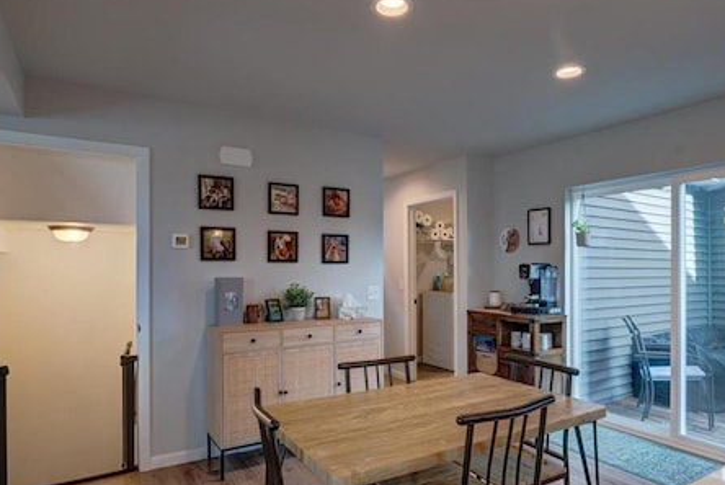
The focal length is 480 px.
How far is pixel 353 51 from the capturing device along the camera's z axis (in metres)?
2.67

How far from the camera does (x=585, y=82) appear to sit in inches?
119

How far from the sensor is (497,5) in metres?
2.19

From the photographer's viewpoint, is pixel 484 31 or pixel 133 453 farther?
pixel 133 453

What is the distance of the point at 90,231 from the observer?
15.3ft

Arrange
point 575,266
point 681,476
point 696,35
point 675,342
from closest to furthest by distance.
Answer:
point 696,35 < point 681,476 < point 675,342 < point 575,266

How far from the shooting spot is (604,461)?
3.20 m

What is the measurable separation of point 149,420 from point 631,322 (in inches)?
151

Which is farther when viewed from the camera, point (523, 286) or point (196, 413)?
point (523, 286)

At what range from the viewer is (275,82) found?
10.3 ft

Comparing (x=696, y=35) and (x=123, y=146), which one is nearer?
(x=696, y=35)

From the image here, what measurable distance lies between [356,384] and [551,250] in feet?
7.17

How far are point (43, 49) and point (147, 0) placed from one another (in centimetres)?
93

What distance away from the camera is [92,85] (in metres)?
3.29

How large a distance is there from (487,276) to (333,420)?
3517 mm

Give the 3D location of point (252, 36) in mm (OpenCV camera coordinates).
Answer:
(-552, -1038, 2561)

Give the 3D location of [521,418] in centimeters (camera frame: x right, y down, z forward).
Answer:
(64, 70, 185)

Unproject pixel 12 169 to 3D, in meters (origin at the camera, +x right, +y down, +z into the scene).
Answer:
(-2.55, -0.52, 3.73)

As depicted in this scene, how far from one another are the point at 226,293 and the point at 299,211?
2.97 ft

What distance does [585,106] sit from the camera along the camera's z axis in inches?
137

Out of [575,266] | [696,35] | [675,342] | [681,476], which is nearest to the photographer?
[696,35]

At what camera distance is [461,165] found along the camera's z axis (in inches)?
200

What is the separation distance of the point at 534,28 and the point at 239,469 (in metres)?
3.23
